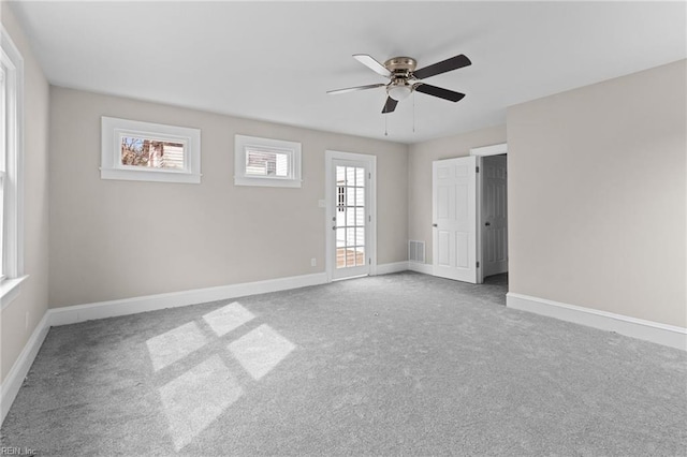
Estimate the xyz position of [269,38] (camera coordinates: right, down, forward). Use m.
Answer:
(-0.56, -1.46, 2.62)

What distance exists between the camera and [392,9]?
2.25 metres

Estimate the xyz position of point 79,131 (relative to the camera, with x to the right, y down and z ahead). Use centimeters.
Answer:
(-284, -105, 370)

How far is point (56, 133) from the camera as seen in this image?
358cm

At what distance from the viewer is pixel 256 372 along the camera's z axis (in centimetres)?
252

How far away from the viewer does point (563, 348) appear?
2.97 meters

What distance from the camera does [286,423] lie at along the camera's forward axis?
1.92m

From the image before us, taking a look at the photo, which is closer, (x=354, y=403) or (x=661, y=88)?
(x=354, y=403)

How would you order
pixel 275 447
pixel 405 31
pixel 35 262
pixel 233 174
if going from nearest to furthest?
pixel 275 447 → pixel 405 31 → pixel 35 262 → pixel 233 174

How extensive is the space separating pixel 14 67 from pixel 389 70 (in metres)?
2.68

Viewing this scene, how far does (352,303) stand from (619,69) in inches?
144

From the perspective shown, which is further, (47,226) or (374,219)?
(374,219)

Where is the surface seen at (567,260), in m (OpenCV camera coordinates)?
(2.45, 0.35, 3.75)

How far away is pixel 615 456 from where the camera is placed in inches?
65.6

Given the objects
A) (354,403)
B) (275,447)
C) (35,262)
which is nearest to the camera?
(275,447)

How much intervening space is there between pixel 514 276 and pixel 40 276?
197 inches

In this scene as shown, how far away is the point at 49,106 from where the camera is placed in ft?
11.6

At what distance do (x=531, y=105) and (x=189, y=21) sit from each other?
144 inches

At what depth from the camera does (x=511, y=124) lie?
4.24 meters

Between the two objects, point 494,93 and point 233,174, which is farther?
point 233,174

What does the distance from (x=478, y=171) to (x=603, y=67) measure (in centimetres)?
251

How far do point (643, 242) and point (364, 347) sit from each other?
2.77 metres

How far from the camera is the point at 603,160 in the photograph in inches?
135
